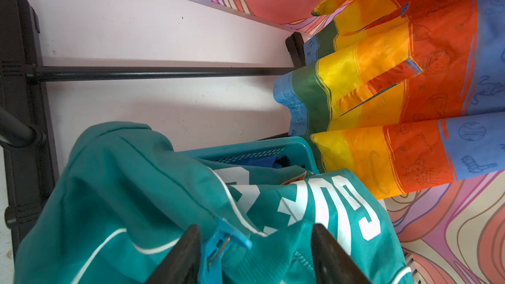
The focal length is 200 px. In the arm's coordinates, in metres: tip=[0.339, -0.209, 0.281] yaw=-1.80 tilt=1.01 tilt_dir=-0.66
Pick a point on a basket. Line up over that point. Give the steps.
Basket: at (293, 147)
Going straight down, the gripper lands at: (157, 222)
Error right in the image ≈ 0.187 m
Error up in the image ≈ 0.114 m
Image right, in the arm's axes = (cos(yaw), sin(yaw)) = (cos(-1.80), sin(-1.80)) = (-0.227, -0.974)
Image up, in the arm's axes = (-sin(yaw), cos(yaw)) = (0.974, -0.227)
Move = error right × image right + error up × image up = 0.187 × (-0.227, -0.974) + 0.114 × (0.974, -0.227) = (0.069, -0.208) m
Target = tip + move = (0.339, -0.209) + (0.069, -0.208) = (0.408, -0.417) m
Length of the move = √(0.069² + (-0.208)²) = 0.219 m
Lined up before the move (within 0.02 m)? 0.219 ≥ 0.02, so no
